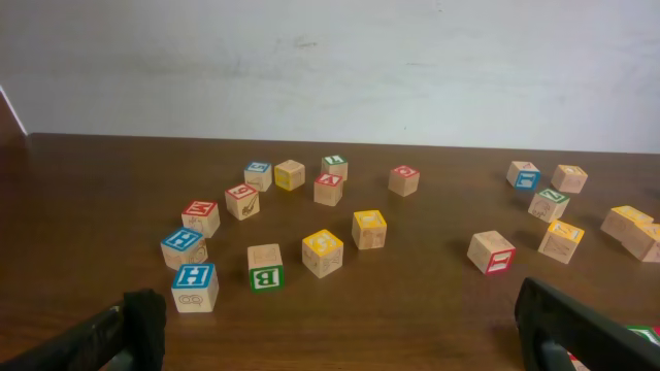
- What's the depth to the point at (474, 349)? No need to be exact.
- Looks like 27 centimeters.
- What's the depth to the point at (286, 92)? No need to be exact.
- Looks like 59 centimeters.
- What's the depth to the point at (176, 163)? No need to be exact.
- Looks like 54 centimeters.
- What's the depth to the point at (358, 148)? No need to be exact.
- Looks like 61 centimeters.
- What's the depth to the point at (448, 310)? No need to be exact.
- Looks like 30 centimeters.
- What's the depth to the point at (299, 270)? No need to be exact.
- Looks like 34 centimeters.
